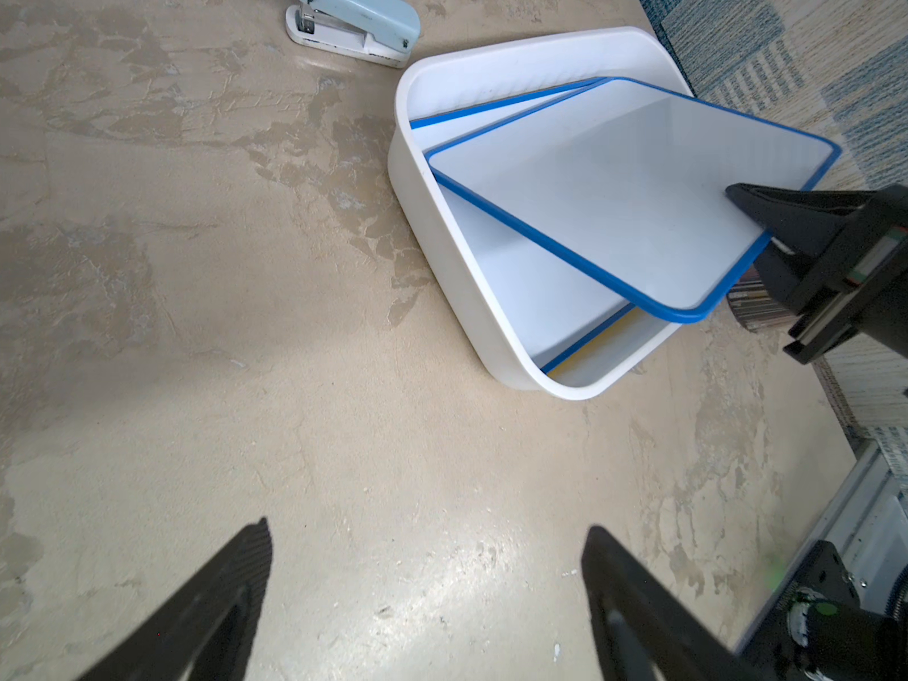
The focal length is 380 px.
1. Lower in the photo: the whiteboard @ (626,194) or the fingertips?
the fingertips
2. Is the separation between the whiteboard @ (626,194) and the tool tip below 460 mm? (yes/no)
yes
